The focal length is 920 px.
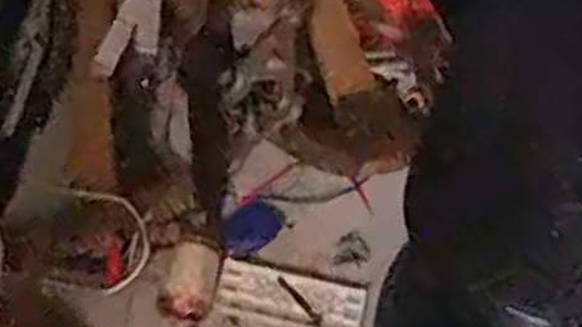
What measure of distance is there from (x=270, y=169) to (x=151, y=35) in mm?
116

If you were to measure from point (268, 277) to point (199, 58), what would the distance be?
155mm

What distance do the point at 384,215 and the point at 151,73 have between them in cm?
17.5

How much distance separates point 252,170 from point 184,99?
0.065 meters

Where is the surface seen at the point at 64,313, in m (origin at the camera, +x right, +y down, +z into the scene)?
(-0.129, 0.086, 0.522)

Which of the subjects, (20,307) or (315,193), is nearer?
(20,307)

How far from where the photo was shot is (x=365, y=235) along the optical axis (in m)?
0.560

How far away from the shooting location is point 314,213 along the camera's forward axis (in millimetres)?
566

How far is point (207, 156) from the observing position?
0.599 metres

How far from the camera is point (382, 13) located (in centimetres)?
63.6

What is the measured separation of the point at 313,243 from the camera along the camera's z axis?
0.557 m

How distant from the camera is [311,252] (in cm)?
55.4

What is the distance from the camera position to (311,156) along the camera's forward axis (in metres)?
0.578

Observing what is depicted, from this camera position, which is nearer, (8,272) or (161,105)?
(8,272)

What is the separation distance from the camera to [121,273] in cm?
53.7

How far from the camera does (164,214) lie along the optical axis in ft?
1.809

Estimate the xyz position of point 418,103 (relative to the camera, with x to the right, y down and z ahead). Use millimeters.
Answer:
(83, -39, 603)

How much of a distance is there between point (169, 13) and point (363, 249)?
0.642 ft

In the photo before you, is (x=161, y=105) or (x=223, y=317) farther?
(x=161, y=105)

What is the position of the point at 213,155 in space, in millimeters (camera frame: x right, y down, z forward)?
(-50, -5, 598)

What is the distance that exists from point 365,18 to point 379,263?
0.181m
